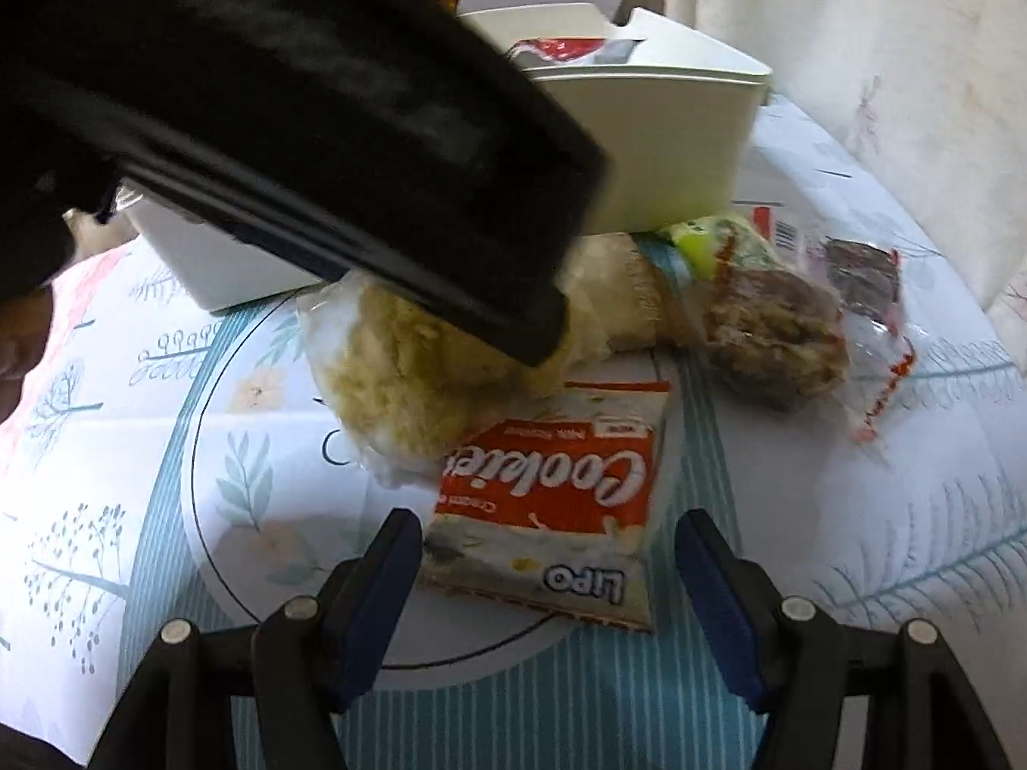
To grasp the cookie packet located at (x=558, y=517), what opening width is needed? [cm] Number only.
6.7
Roughly how far is the tablecloth located at (x=925, y=554) from the cookie packet located at (x=558, y=517) in the actual scene? [cm] Number only.
12.9
